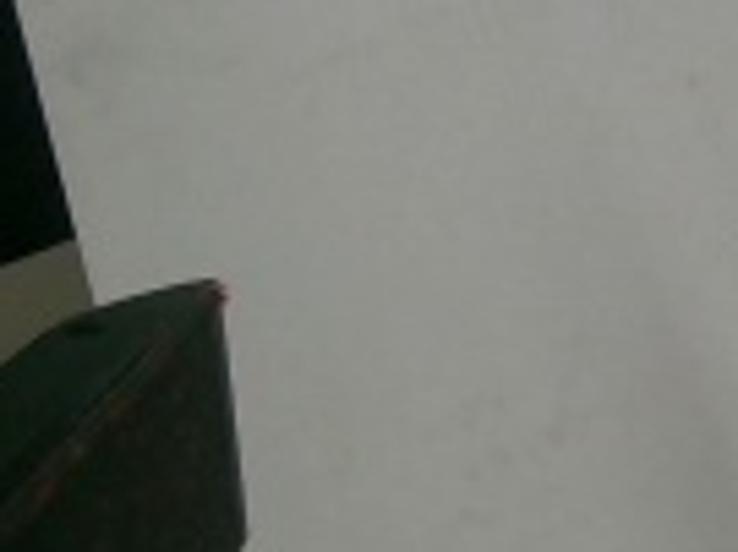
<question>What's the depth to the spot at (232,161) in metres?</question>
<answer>0.281</answer>
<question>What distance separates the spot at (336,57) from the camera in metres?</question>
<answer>0.280</answer>
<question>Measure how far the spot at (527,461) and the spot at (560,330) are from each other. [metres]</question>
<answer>0.028</answer>
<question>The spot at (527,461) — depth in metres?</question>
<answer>0.248</answer>
